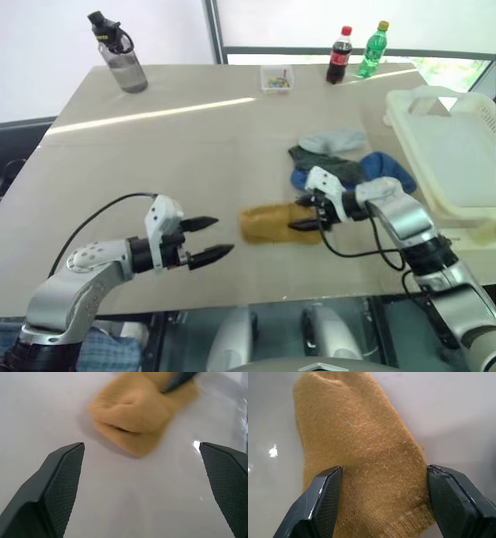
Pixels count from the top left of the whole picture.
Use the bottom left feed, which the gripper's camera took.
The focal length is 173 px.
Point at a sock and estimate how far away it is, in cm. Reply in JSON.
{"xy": [139, 415], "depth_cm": 14.8}
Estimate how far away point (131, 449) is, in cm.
14.5
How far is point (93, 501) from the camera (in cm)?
11.6
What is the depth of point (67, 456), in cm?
7.6
